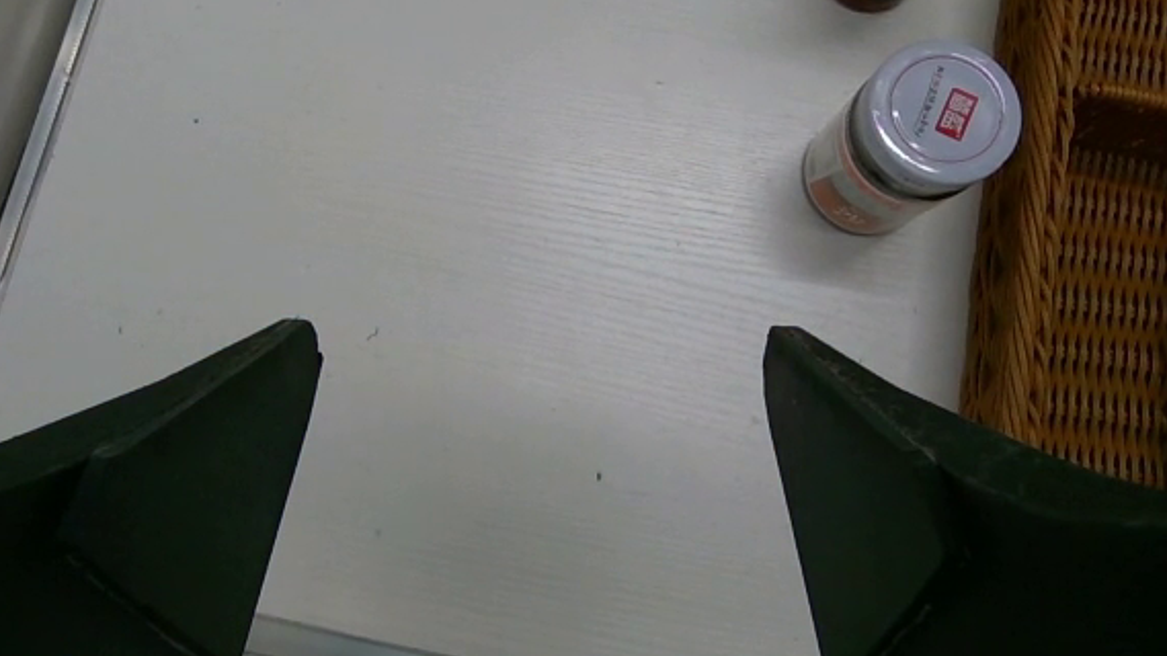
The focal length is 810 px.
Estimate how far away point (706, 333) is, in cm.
39.4
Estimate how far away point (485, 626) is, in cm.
36.9
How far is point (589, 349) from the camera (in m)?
0.393
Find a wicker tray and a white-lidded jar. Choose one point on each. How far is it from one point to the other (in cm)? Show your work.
Wicker tray: at (1102, 341), depth ~ 38.6 cm
White-lidded jar: at (934, 121), depth ~ 31.6 cm
Gap across the image ~ 14.8 cm
Depth gap = 38.6 - 31.6 = 7.0 cm
Total distance = sqrt(gap across the image**2 + depth gap**2) = sqrt(14.8**2 + 7.0**2) = 16.4 cm
